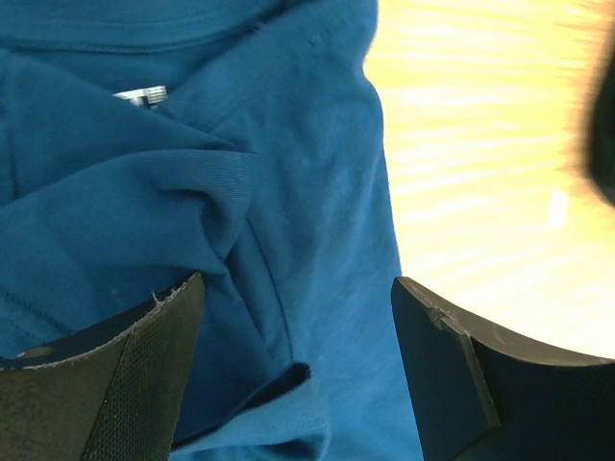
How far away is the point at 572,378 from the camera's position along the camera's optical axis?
50mm

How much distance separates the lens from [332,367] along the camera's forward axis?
192 mm

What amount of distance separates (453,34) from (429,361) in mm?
170

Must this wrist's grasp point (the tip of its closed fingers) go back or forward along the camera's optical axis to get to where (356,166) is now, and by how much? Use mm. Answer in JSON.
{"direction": "forward", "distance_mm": 20}

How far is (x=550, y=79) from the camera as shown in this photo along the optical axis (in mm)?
243

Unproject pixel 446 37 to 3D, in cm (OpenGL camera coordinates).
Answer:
(7.1, 10.0, -19.2)

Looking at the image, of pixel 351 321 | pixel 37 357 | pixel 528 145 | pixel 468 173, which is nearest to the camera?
pixel 37 357

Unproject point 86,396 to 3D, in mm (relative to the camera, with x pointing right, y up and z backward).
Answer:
(-39, -29, -66)

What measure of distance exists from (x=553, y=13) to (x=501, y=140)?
85 mm

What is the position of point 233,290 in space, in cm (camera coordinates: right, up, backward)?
(-3.0, -2.3, -15.2)

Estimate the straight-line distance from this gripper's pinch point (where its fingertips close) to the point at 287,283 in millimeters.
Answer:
17

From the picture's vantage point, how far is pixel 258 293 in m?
0.159

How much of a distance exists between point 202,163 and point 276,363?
93mm

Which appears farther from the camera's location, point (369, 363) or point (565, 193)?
point (565, 193)

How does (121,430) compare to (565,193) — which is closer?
(121,430)

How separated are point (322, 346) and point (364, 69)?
0.132m

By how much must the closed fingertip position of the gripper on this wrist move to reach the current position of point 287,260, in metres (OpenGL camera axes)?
(-0.006, 0.006, -0.013)

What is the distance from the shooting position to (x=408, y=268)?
0.215 m

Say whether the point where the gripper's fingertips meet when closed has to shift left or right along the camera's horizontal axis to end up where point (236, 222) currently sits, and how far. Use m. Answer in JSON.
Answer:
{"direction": "left", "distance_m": 0.024}

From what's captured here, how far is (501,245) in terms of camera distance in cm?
25.6

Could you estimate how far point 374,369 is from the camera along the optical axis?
20.7 cm

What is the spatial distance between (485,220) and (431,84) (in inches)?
3.85

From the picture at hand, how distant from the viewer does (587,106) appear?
0.892 feet

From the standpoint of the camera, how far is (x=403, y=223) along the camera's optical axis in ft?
0.671

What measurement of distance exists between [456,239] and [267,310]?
0.432 ft

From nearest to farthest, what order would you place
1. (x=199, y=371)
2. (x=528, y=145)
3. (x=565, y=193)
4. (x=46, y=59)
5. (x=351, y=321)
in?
1. (x=46, y=59)
2. (x=199, y=371)
3. (x=351, y=321)
4. (x=528, y=145)
5. (x=565, y=193)

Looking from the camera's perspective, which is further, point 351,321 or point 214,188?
point 351,321
